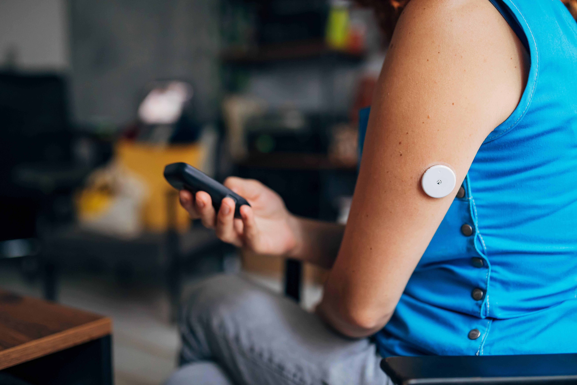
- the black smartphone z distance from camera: 73.3 centimeters
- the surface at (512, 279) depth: 66.9 centimeters
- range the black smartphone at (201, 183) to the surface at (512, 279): 38.0 centimeters
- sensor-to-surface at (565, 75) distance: 63.4 centimeters
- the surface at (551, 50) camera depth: 62.6 centimeters
